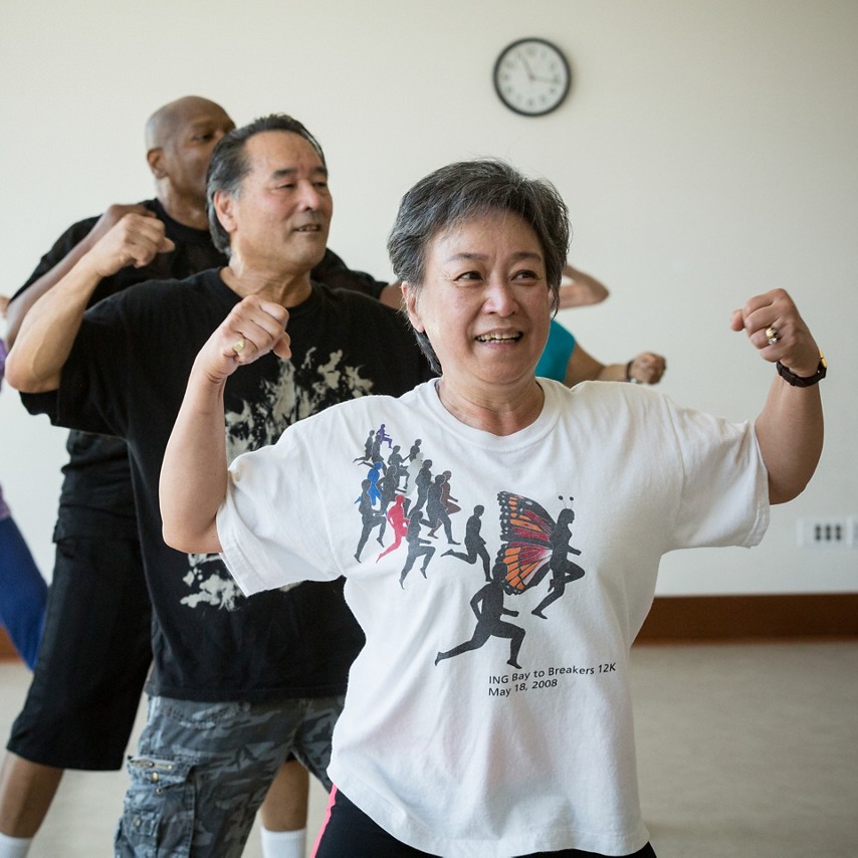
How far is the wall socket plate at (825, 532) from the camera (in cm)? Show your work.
Edges: (797, 532), (847, 532)
Actual span ~ 23.7 cm
Apparent span = 847 - 797 = 50 px
Focal length ~ 1170 px
Distance from the camera = focal length * actual span / apparent span = 1170 * 23.7 / 50 = 554.6 cm
